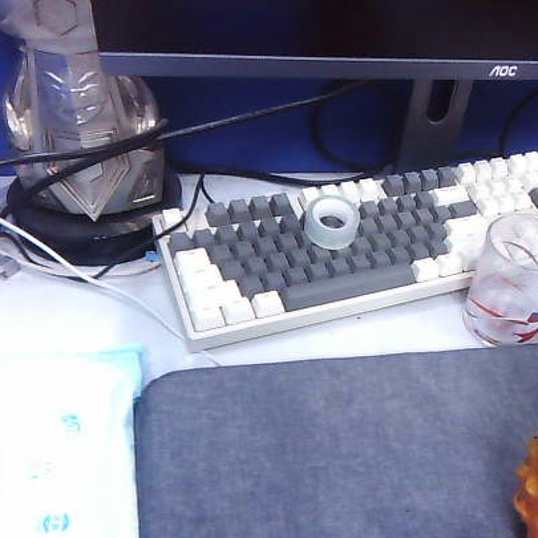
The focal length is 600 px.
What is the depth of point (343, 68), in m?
0.46
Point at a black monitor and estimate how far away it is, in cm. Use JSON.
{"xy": [436, 43], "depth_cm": 46.1}
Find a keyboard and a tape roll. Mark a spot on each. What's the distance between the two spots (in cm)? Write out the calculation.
Keyboard: pixel (246, 272), depth: about 49.0 cm
Tape roll: pixel (332, 218), depth: about 52.5 cm
Difference across the image: about 8.5 cm
Depth difference = 52.5 - 49.0 = 3.5 cm
Straight-line distance = sqrt(difference across the image^2 + depth difference^2) = sqrt(8.5^2 + 3.5^2) = 9.2 cm
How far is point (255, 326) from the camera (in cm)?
46.6
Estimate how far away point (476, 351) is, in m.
0.47
